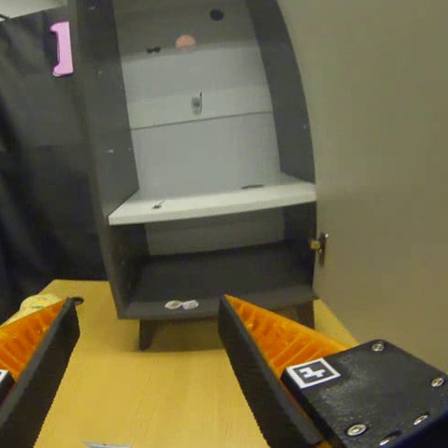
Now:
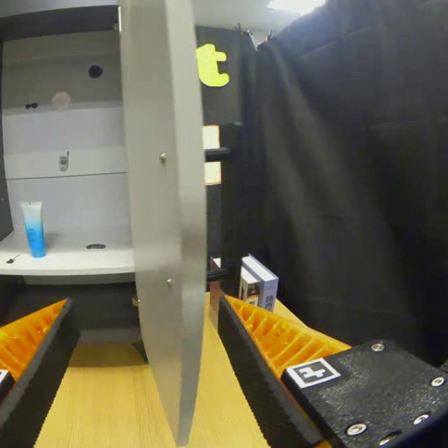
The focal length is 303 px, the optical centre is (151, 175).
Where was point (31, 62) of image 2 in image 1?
[146, 11]
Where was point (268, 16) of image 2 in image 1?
out of view
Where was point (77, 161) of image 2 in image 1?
[211, 103]
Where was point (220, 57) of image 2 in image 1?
hidden
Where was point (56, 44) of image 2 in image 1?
out of view
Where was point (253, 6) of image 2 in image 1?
out of view
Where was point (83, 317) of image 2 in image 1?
[236, 279]
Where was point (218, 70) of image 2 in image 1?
hidden
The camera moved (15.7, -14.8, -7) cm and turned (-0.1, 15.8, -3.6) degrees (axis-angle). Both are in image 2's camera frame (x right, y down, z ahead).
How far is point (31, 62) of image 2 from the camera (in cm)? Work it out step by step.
In image 1: (146, 11)
Lens distortion: too large to triangulate
Depth ≈ 73.8 cm
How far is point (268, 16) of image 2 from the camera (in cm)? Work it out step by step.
In image 1: out of view, so can't triangulate
Depth ≈ 282.7 cm
